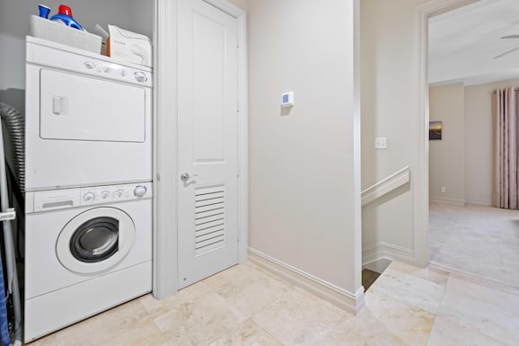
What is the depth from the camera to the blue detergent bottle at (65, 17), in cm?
156.2
